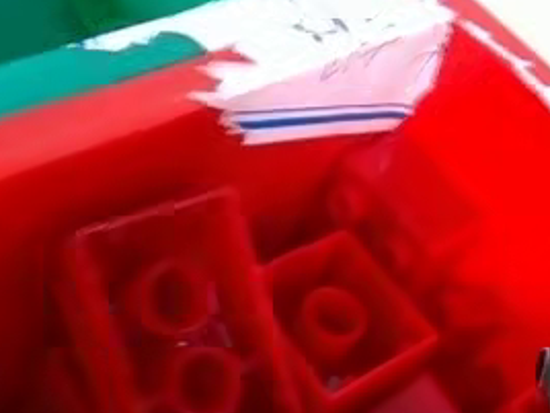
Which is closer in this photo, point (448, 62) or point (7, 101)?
point (7, 101)

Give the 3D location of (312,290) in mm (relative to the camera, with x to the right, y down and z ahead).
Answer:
(8, 17, 168)

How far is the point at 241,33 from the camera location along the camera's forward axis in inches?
5.92

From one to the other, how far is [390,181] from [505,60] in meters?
0.035

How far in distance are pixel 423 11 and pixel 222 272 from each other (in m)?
0.068

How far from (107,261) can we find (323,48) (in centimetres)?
5.6

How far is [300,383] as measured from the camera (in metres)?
0.150

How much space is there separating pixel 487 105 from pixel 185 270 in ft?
0.249

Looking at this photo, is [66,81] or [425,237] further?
[425,237]

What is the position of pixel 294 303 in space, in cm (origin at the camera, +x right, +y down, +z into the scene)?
(0.4, 2.0, 16.5)

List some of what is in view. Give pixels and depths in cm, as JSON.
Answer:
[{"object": "long red brick", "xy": [195, 387], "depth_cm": 13.8}]

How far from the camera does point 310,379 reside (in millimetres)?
153

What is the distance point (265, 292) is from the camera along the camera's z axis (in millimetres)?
149

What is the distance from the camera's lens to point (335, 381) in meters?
0.159

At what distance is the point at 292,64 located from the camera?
0.490 ft

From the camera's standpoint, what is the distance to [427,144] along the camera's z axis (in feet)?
0.612

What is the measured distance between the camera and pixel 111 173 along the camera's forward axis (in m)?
0.130
